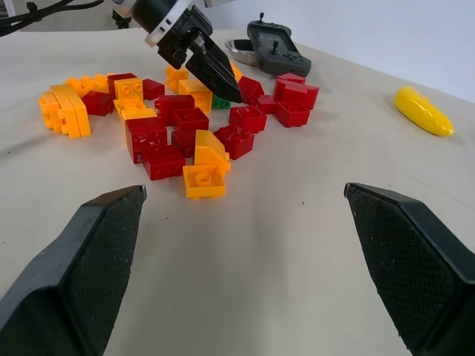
1. Which direction, left or right, would the yellow brick near (210, 153) need to go to end up on the other side of the small studded plastic block near (291, 114) as seen by the camera?
right
2. If the camera were pointing due north, would the small studded plastic block near (291, 114) be west or east of the yellow brick near (210, 153)?
east
